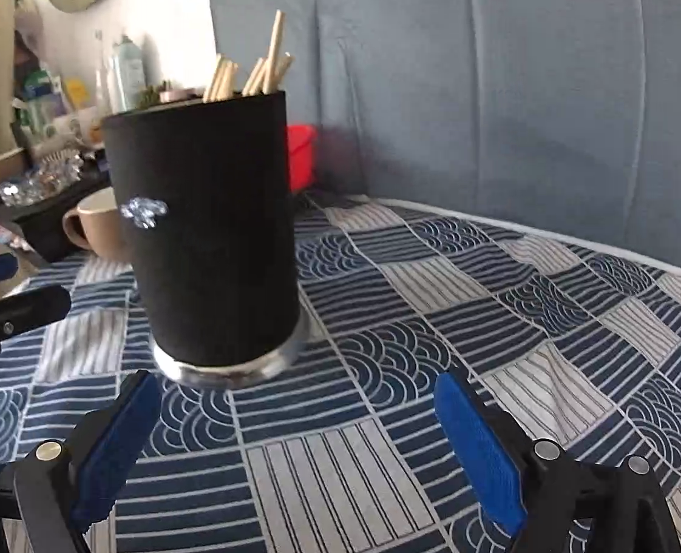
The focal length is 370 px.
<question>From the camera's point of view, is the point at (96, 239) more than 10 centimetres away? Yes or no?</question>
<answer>yes</answer>
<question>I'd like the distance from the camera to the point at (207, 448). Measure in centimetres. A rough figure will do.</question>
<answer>Looks like 17 centimetres.</answer>
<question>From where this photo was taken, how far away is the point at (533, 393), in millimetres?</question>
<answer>Somewhere near 205 millimetres.</answer>
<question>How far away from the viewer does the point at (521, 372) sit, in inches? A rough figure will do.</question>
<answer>It's roughly 9 inches from the lens.</answer>
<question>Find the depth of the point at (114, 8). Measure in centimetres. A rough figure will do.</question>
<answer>I'd estimate 50 centimetres.</answer>
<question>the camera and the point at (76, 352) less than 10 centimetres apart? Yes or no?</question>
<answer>no</answer>
